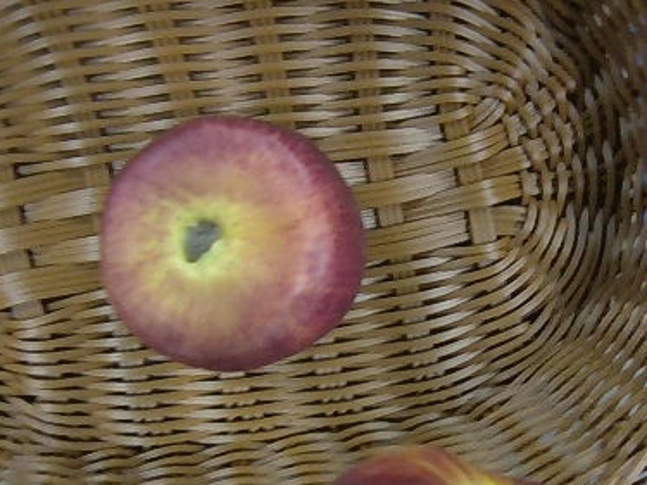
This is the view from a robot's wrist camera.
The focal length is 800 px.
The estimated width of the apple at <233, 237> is seven centimetres.
